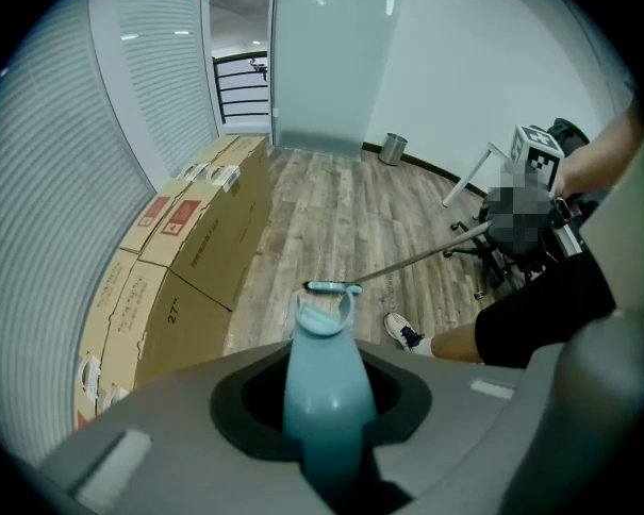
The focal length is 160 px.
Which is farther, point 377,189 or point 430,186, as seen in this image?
point 430,186

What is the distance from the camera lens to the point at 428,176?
1.633m

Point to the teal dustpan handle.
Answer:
[320, 355]

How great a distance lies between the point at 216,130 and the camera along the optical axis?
584 mm

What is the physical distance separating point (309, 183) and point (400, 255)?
33.58 inches

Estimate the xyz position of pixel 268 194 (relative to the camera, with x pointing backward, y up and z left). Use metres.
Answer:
(-0.852, 0.366, 0.303)

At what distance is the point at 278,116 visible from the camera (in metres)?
1.231

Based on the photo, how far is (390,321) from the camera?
27.03 inches

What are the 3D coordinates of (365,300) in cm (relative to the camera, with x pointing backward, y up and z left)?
(-77.0, -21.6, -22.0)

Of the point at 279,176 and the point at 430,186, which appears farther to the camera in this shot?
the point at 430,186

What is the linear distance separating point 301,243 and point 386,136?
5.051 feet

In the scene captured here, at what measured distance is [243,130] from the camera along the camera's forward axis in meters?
1.631

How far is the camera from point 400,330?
0.653 m

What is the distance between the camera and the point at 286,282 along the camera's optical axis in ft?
2.496

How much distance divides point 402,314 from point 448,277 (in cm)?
49.7

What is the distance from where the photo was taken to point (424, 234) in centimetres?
108.1

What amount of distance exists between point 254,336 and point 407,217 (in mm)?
1271

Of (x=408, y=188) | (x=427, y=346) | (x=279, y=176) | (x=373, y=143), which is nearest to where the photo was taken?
(x=427, y=346)
